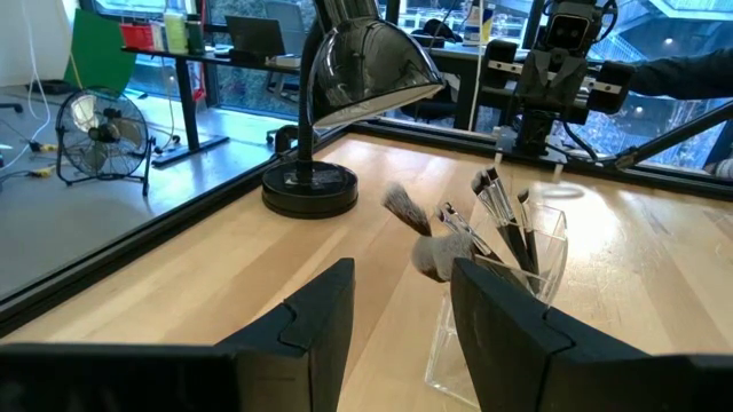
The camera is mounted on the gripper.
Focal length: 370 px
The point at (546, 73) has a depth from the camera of 49.4 cm.
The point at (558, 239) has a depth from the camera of 41.7 cm.
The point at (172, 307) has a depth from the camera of 31.2 cm.
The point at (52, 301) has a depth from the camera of 30.5 cm.
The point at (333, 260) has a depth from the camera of 38.9 cm.
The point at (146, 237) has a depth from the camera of 38.4 cm.
